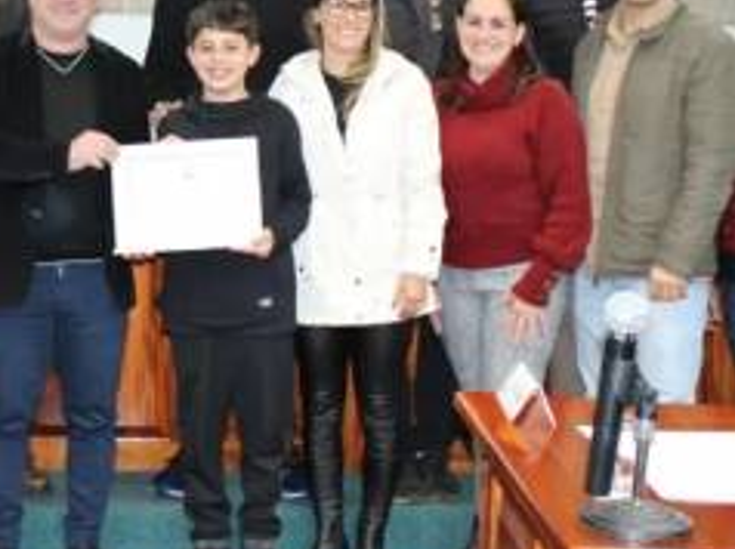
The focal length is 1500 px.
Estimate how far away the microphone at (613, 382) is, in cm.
185.9
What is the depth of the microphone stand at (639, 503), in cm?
181.2
